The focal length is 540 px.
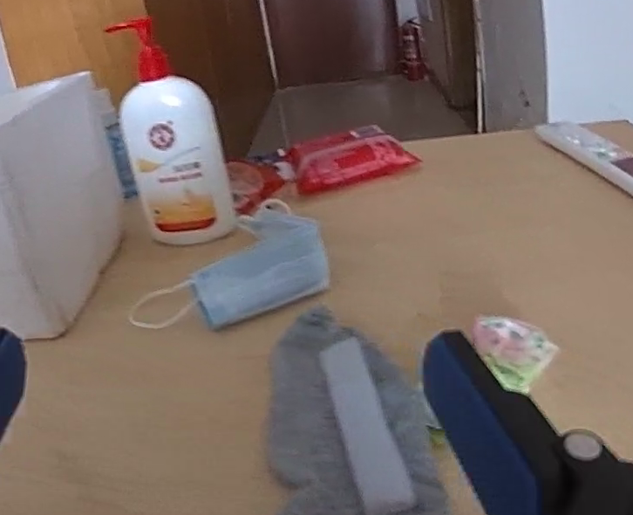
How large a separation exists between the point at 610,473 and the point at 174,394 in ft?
0.885

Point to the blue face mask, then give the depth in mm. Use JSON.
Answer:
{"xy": [266, 278], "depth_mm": 360}

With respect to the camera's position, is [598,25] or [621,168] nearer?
[621,168]

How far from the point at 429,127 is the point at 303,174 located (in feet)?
8.366

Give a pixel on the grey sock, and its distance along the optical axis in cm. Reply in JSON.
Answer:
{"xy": [349, 453], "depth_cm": 23.7}

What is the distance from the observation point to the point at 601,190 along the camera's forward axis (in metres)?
0.445

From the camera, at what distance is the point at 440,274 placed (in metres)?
0.377

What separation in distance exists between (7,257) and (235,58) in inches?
107.03

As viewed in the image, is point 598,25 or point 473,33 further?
point 473,33

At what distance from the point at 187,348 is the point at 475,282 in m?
0.200

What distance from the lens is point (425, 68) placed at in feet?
12.545

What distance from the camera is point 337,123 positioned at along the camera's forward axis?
3167 millimetres

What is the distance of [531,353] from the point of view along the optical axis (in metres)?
0.263

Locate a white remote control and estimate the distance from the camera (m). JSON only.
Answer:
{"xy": [606, 161], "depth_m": 0.451}

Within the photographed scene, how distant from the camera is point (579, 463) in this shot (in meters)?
0.076

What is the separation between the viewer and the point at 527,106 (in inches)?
70.07

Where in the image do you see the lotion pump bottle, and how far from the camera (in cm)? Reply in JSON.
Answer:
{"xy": [174, 161], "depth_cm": 42.2}

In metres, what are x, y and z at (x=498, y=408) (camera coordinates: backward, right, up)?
(-0.091, 0.033, -0.028)

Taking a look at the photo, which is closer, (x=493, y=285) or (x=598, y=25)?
(x=493, y=285)

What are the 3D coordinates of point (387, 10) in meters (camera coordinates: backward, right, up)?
(-3.818, 0.606, 1.873)

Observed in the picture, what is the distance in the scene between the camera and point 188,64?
6.481 feet
